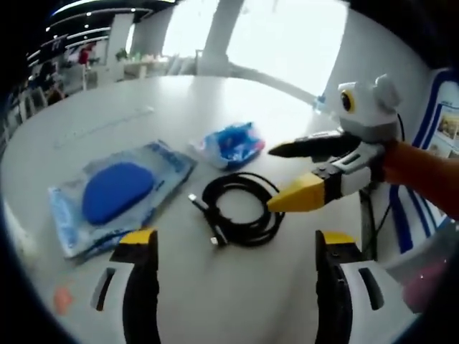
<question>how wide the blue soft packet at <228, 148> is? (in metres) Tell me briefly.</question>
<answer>I'd say 0.07 meters.</answer>
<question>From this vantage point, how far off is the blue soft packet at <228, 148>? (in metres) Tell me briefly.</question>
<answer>Approximately 0.27 meters.</answer>
